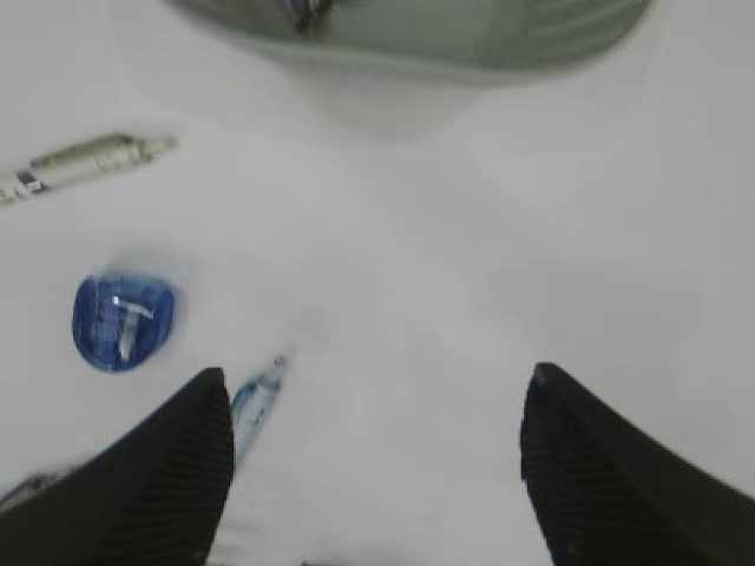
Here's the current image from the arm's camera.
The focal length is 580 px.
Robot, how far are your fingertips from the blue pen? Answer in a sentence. The straight-line distance between the gripper tips and the blue pen is 0.150 m.
